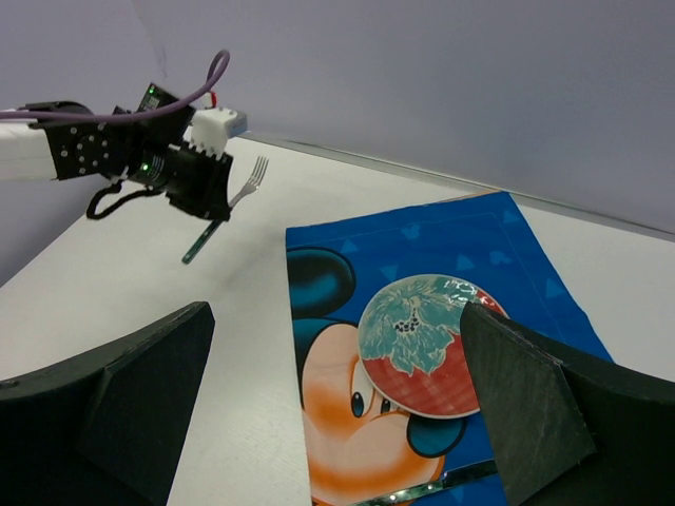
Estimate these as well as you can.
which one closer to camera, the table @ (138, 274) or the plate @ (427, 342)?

plate

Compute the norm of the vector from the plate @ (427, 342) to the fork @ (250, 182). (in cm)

37.6

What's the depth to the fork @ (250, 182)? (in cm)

68.8

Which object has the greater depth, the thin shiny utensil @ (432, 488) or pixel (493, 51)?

pixel (493, 51)

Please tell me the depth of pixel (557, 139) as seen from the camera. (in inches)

26.2

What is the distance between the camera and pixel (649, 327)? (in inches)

22.4

